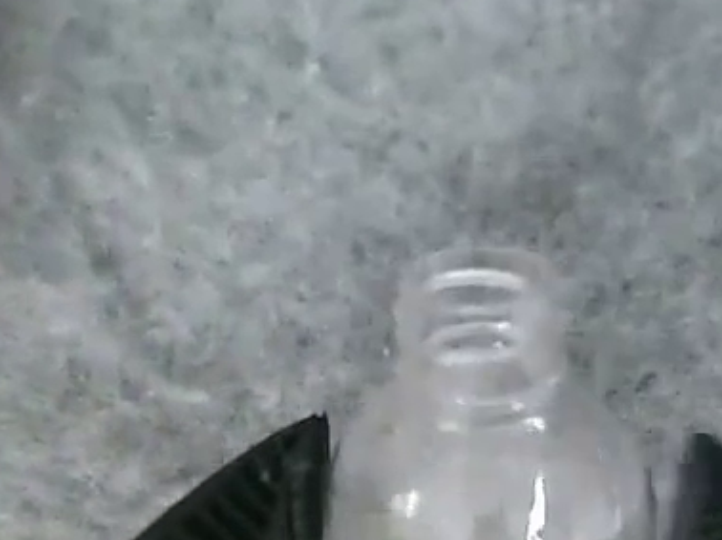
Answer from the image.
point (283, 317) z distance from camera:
12.8 centimetres.
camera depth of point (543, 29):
11.0 centimetres.
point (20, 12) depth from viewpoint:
11.7 centimetres.
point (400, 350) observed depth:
12.1 centimetres.
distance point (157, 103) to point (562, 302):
6.2 centimetres.
